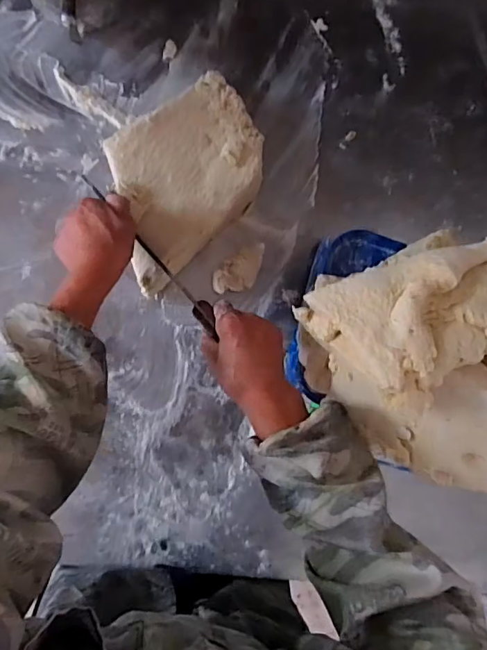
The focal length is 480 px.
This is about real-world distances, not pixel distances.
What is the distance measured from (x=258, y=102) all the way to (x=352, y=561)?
0.629 meters

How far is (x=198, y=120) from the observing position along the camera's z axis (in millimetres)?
642

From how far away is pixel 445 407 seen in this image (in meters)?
0.480

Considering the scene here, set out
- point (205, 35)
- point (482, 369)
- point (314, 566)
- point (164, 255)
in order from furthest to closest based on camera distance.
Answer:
point (205, 35)
point (164, 255)
point (482, 369)
point (314, 566)

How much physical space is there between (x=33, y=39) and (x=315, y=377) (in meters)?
0.600

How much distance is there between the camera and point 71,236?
1.641 feet

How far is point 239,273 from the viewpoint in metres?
0.676

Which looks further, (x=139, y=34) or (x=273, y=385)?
(x=139, y=34)

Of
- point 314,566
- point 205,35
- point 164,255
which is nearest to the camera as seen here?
point 314,566

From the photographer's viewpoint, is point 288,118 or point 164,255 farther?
point 288,118

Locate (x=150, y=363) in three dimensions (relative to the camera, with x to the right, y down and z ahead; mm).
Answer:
(-132, 55, 685)

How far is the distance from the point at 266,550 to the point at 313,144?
61.0cm

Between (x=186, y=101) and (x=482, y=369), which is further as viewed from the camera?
(x=186, y=101)

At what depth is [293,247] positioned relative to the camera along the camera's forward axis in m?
0.711

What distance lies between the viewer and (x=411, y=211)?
2.435ft

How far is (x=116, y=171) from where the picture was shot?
626 millimetres

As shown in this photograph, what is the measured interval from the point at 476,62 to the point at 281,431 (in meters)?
0.695

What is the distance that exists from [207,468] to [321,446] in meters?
0.302

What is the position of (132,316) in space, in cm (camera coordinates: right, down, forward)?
(-15.7, -1.2, 67.8)

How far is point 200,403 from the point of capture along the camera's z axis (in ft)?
2.278

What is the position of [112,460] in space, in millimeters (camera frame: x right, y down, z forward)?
(-184, 191, 676)

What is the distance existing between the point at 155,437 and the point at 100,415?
27.6 cm

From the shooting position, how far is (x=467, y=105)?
756mm
